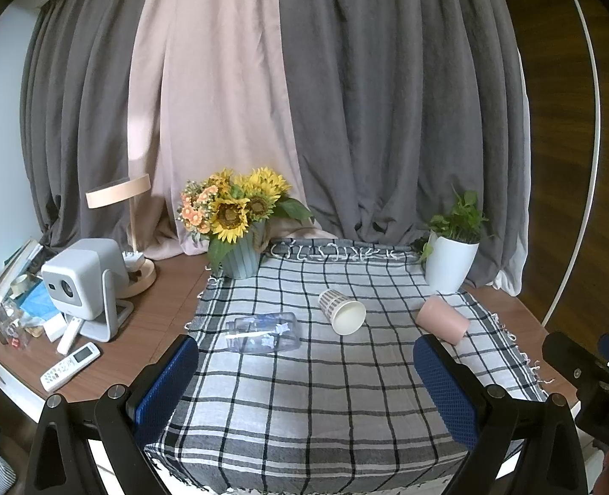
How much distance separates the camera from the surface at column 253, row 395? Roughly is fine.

approximately 14 inches

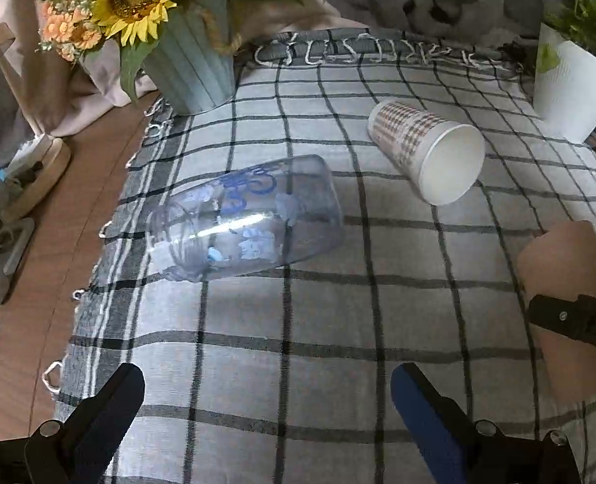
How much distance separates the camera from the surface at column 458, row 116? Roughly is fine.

approximately 12 inches

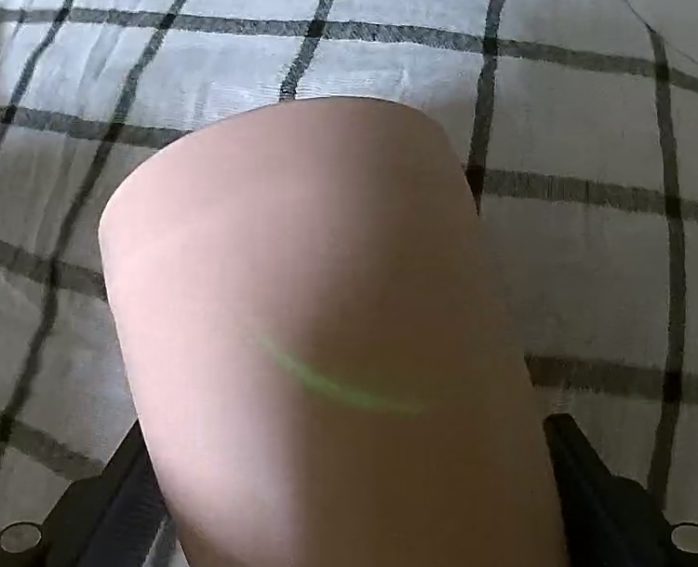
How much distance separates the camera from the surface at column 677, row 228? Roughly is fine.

approximately 6 inches

